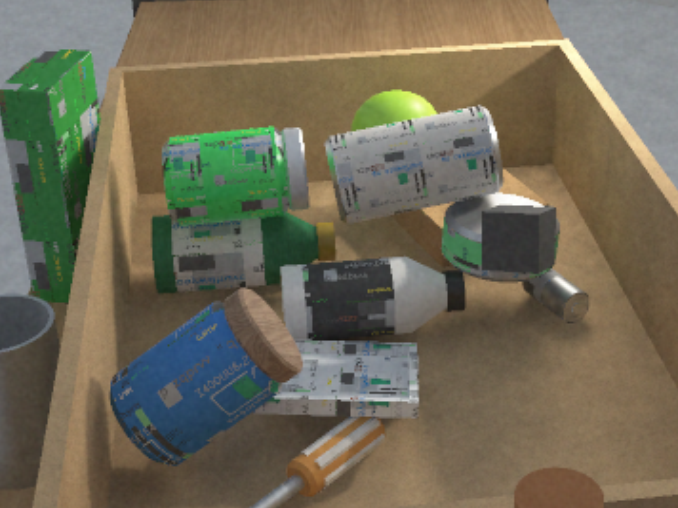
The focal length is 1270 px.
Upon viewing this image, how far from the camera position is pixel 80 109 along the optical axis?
0.957 metres

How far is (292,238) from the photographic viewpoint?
96.5 cm

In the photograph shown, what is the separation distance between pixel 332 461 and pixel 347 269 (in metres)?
0.174

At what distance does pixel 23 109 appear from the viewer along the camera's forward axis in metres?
0.909

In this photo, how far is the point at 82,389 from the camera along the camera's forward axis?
2.339 feet

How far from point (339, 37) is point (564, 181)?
1.486 feet

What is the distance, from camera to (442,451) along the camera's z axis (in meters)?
0.808

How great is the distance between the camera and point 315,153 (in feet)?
3.723

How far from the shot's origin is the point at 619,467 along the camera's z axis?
2.584ft

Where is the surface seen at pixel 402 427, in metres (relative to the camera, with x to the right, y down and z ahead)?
(0.042, 0.113, 0.832)

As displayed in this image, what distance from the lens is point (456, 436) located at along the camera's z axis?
0.821 metres

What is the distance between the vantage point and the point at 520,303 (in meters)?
0.957

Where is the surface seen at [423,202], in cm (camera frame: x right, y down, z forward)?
(6.2, -3.7, 92.1)

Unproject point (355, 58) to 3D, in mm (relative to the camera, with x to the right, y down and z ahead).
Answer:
(14, -169, 1094)
